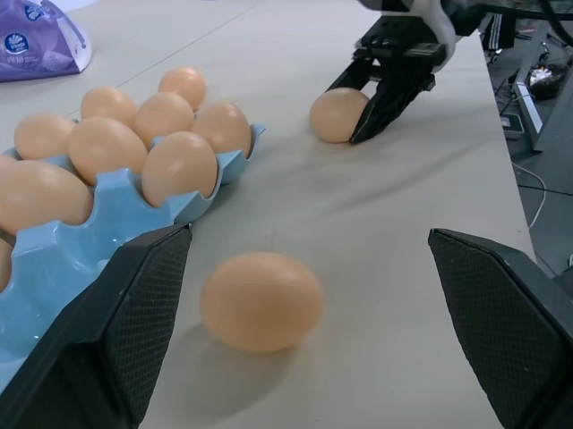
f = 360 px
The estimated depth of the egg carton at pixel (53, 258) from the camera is 15.5 cm.
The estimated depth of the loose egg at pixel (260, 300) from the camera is 13.6 cm.
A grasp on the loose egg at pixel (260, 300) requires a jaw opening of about 4.9 cm.
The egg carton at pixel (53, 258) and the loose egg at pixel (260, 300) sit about 9.6 cm from each other.
